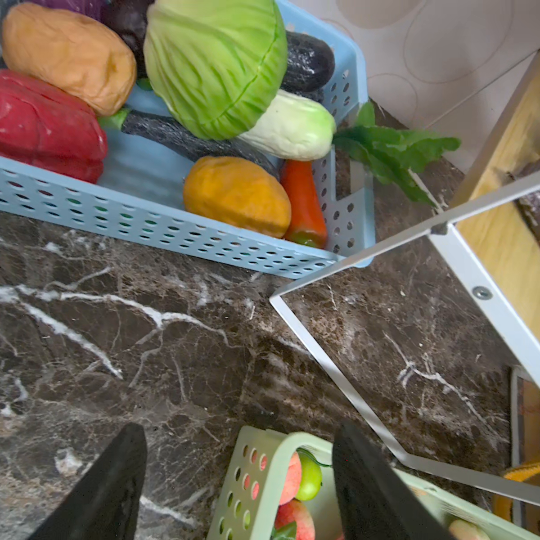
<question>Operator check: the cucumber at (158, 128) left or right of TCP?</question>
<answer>left</answer>
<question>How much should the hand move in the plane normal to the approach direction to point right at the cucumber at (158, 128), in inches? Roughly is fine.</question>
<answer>left: 2, up: 3</answer>
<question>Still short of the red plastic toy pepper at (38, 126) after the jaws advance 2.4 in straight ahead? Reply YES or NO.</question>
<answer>YES</answer>
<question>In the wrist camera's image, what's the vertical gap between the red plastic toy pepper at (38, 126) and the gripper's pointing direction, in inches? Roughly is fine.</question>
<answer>up: 3</answer>
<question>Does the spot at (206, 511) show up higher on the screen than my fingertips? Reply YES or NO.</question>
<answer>NO</answer>
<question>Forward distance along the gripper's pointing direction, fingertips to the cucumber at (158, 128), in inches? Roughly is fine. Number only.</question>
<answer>8</answer>
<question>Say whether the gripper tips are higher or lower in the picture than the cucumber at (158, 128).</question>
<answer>lower</answer>
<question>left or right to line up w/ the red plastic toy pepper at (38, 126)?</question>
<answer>left</answer>
